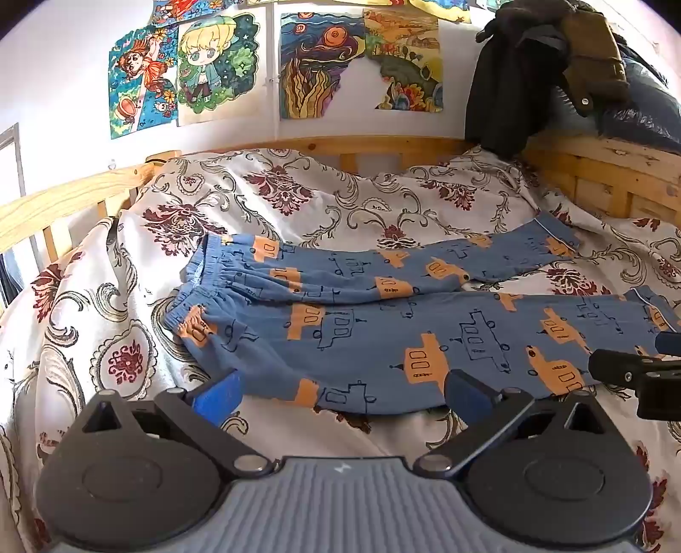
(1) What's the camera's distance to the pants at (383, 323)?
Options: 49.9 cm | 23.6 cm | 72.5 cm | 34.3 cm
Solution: 34.3 cm
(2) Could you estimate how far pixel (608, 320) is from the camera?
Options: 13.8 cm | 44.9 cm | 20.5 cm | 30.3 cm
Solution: 30.3 cm
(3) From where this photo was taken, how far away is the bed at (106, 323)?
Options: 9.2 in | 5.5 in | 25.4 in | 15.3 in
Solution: 9.2 in
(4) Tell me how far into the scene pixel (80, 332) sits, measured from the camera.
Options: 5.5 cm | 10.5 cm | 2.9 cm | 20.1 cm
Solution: 20.1 cm
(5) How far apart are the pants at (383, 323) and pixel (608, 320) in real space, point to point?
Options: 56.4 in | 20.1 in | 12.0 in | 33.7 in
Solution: 12.0 in
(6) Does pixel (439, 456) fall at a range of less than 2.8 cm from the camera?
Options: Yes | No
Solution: No
